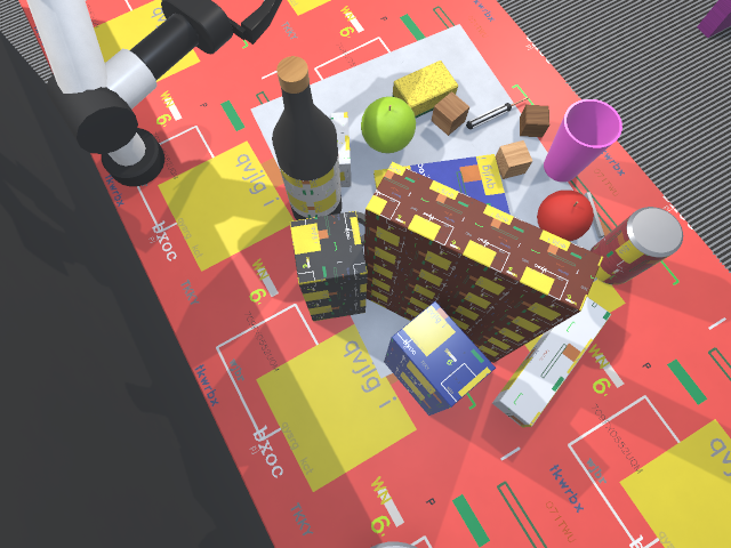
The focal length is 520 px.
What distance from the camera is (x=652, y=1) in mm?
1700

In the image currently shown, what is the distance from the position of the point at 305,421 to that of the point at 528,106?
56.6cm

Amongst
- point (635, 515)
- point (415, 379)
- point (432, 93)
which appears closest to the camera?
point (415, 379)

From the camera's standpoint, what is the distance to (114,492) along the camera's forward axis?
1.577ft

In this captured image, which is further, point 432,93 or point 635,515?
point 432,93

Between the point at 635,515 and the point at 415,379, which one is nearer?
the point at 415,379

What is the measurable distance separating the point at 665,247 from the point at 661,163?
1051 millimetres

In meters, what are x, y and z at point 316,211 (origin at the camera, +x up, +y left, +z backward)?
(0.085, 0.067, -0.707)

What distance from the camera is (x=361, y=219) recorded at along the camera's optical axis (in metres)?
0.754

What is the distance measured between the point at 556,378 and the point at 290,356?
1.137 ft

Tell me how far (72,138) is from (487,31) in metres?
0.869

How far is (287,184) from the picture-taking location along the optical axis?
2.151 ft

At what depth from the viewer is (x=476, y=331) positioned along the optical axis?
61.7 cm

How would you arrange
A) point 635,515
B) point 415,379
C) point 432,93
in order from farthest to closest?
point 432,93, point 635,515, point 415,379

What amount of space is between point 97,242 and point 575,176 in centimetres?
77.6

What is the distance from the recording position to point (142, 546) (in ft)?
1.569

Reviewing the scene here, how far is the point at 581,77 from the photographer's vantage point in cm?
160.8

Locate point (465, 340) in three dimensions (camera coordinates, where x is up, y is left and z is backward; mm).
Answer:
(-69, -103, -538)

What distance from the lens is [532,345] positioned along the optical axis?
0.715 meters

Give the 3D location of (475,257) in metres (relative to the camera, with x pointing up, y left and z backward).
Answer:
(0.014, -0.093, -0.443)

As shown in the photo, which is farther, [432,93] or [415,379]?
[432,93]

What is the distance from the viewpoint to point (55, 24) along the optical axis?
1.600 ft

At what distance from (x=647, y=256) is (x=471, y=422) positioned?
0.977 feet
